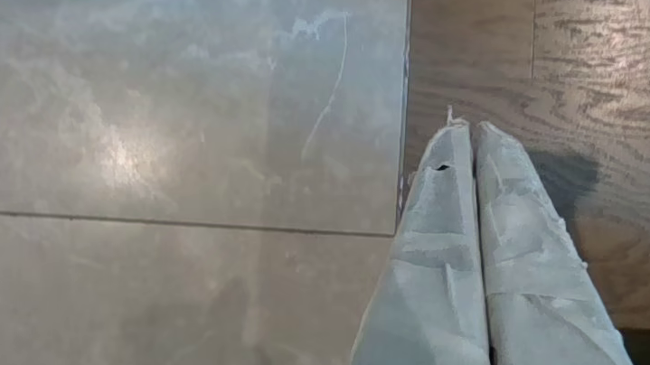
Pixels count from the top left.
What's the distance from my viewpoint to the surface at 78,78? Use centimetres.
66 cm
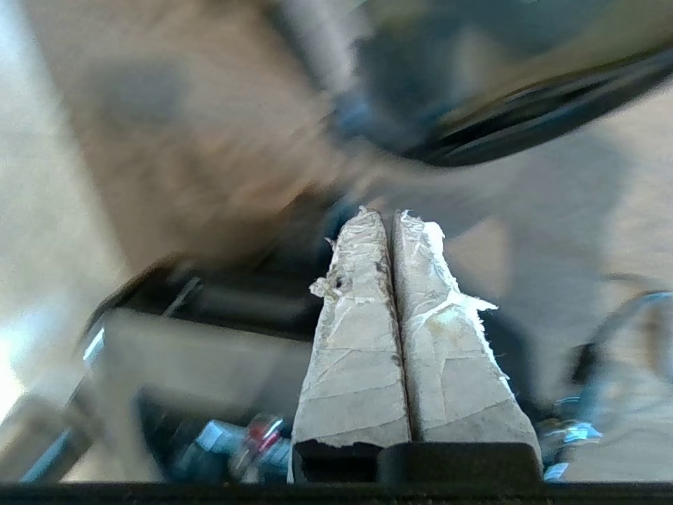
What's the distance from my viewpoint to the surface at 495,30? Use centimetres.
25 cm
